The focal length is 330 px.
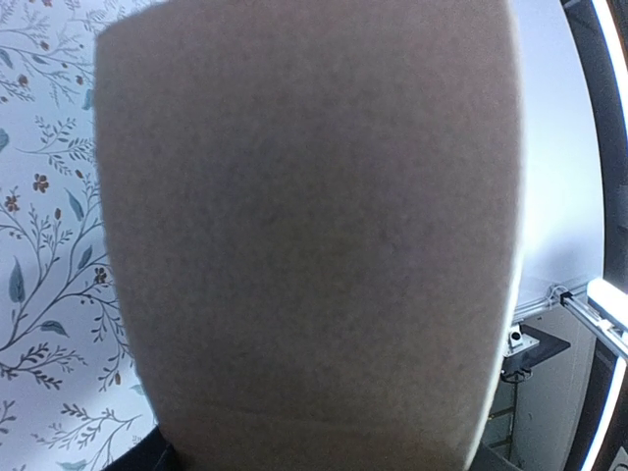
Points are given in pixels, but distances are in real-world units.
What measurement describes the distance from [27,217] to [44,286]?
0.174 ft

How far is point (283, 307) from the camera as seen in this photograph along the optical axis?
47mm

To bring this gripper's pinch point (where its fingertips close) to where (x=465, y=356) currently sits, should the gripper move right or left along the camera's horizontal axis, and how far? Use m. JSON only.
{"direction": "right", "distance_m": 0.023}

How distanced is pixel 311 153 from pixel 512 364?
36.86 inches

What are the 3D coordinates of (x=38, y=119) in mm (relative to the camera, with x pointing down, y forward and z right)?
(-94, 208, -230)

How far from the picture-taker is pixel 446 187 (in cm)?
4.0

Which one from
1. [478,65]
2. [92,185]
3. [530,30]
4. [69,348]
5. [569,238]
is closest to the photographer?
[478,65]

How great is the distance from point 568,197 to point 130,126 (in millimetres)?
981

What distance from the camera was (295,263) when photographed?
0.045 meters

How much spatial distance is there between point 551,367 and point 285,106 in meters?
4.390

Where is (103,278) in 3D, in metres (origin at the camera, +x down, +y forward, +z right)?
(0.042, 0.258, -0.185)

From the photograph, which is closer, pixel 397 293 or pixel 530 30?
pixel 397 293

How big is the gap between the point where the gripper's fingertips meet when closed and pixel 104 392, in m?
0.224

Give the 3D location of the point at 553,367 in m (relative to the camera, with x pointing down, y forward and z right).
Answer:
(1.583, 2.944, 2.812)

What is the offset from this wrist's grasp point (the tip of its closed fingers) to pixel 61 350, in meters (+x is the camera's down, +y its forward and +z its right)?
(0.036, 0.097, -0.185)

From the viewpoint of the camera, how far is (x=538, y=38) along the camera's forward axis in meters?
0.610

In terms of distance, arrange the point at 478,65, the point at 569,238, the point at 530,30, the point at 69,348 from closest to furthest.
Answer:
the point at 478,65 → the point at 69,348 → the point at 530,30 → the point at 569,238

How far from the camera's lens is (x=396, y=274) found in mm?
43

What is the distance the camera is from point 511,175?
3.8 centimetres

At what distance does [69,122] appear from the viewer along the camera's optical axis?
0.803ft

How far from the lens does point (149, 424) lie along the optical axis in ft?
0.822

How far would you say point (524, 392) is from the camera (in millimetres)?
3696

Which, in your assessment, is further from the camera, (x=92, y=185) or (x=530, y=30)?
(x=530, y=30)

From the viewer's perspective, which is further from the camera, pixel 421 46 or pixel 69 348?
pixel 69 348

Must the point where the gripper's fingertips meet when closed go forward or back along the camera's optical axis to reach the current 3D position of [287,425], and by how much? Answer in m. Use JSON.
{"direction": "back", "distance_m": 0.042}

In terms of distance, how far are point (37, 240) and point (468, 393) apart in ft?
0.904

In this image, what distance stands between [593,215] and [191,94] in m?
1.054
